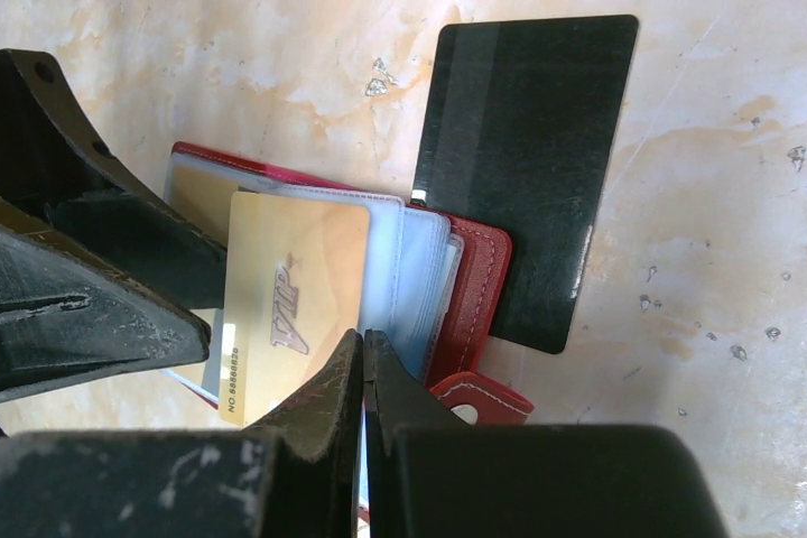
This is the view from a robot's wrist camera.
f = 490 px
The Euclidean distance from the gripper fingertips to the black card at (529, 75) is 3 inches.
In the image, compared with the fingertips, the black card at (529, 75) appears higher.
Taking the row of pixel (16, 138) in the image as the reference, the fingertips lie below it.
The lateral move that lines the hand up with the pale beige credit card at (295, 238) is 1 inch left.
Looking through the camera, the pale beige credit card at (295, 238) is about 6 inches away.
